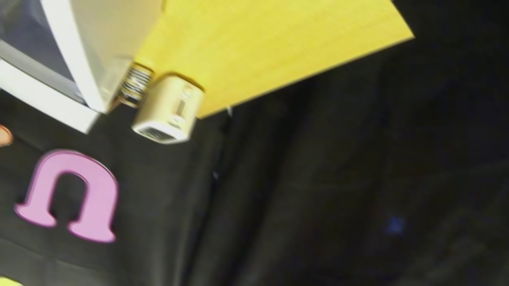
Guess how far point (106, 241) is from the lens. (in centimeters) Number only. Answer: 70.3
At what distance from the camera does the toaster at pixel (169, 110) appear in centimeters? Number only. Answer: 62.1
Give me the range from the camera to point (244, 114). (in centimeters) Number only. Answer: 100.9
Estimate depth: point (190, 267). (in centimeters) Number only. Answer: 85.5
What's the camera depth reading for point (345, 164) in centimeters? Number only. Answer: 62.3
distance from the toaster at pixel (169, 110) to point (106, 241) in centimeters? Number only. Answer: 56.4
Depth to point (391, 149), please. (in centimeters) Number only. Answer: 55.0
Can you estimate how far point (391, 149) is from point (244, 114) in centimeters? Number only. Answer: 60.6
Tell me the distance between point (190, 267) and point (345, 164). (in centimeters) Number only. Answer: 70.5
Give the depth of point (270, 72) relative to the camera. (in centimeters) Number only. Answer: 54.9
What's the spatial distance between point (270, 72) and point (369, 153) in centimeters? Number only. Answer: 32.8
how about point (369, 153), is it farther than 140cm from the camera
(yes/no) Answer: No.
